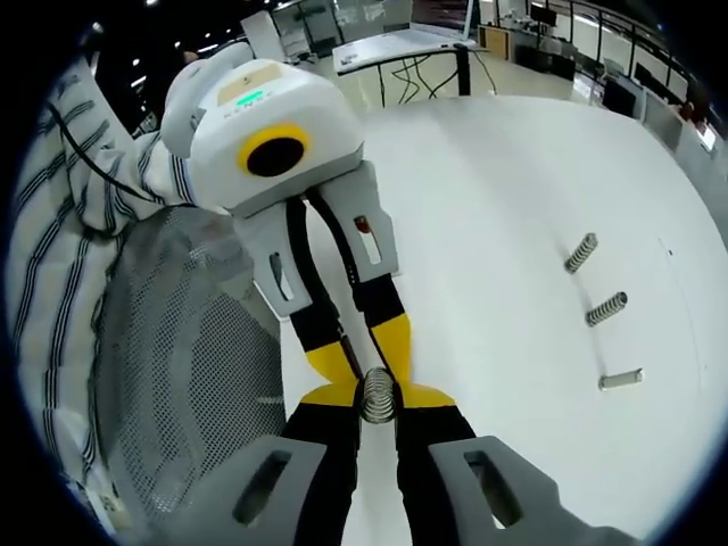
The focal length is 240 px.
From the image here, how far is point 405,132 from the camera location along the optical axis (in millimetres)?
360

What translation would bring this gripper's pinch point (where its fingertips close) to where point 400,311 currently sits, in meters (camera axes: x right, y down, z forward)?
(0.010, -0.045, -0.003)

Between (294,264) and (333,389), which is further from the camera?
(294,264)

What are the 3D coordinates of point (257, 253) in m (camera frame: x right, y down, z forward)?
(-0.062, -0.013, 0.118)

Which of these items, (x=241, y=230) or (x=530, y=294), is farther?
(x=530, y=294)

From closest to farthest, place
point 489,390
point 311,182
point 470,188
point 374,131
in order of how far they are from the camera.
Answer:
point 311,182, point 489,390, point 470,188, point 374,131

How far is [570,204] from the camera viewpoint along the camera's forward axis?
230 millimetres

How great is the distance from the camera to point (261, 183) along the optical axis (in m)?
0.09

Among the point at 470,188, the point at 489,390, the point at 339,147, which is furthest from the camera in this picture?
the point at 470,188

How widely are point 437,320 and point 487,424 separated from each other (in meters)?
0.11

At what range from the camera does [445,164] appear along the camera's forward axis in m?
0.30

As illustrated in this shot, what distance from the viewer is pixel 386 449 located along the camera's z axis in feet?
0.54

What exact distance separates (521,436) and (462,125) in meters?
0.45

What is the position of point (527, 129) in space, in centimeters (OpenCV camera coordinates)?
(28.5, -27.7, 31.7)

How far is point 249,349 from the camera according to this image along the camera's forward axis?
0.23m

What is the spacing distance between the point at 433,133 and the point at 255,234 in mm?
356

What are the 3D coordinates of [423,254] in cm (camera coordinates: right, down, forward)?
(5.1, -2.4, 24.3)

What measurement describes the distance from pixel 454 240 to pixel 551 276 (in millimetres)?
113

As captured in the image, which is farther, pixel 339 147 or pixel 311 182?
pixel 311 182

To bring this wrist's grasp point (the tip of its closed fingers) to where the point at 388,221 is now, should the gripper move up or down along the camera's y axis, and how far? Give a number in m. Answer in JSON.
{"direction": "up", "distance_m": 0.091}

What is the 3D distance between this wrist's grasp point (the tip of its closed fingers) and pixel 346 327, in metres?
0.10

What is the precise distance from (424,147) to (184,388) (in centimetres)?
43.2

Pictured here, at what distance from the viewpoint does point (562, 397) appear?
14.6 centimetres

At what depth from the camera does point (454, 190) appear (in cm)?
27.5

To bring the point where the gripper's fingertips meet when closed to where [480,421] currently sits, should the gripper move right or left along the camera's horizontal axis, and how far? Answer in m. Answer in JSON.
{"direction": "right", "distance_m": 0.084}

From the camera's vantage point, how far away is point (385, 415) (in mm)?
99
